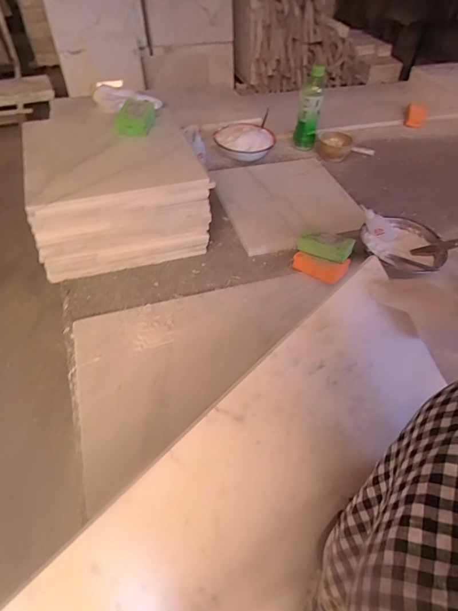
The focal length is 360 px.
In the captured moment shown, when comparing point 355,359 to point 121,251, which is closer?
point 355,359

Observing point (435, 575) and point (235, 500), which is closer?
point (435, 575)

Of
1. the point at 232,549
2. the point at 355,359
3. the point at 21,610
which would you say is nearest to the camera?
the point at 21,610

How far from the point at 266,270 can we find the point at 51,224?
0.392 metres

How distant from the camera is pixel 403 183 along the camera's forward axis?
3.098 ft

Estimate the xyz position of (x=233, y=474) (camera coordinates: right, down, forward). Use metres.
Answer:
(0.005, 0.190, 0.401)

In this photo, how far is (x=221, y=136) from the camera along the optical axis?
38.40 inches

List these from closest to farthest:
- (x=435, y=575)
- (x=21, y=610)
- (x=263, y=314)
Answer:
(x=435, y=575) < (x=21, y=610) < (x=263, y=314)

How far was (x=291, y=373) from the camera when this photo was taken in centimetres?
41.9

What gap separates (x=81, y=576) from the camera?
1.097 ft

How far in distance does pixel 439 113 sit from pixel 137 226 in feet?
3.797

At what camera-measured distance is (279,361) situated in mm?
411

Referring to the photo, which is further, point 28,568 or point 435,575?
point 28,568

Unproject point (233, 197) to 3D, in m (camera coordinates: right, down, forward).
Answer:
(0.010, -0.247, 0.817)

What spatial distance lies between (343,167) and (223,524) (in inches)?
35.95

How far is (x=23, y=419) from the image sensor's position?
4.259 feet

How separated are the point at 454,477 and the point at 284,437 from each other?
25.0 centimetres

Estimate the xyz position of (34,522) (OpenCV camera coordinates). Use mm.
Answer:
(-624, 695, 1145)

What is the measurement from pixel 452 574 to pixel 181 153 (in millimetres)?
694

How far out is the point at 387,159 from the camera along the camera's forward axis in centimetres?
100.1

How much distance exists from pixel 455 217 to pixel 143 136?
746 millimetres

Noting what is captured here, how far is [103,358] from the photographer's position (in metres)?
0.557

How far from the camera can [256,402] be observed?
40.6 centimetres
